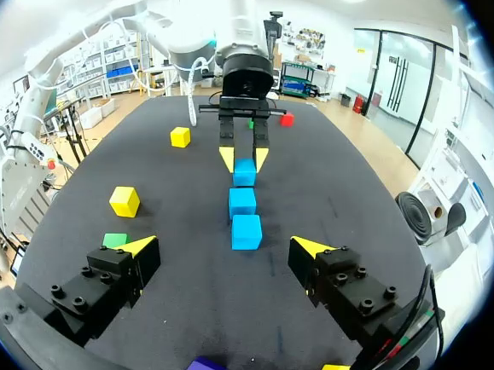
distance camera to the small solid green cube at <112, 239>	15.5 centimeters.
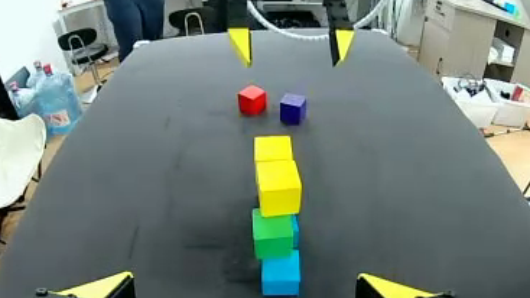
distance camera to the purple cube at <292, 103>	41.1 centimeters.
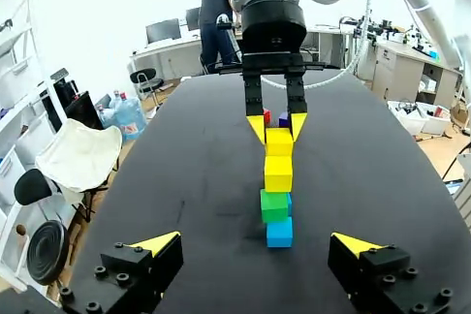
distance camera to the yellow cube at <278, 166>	23.2 centimeters.
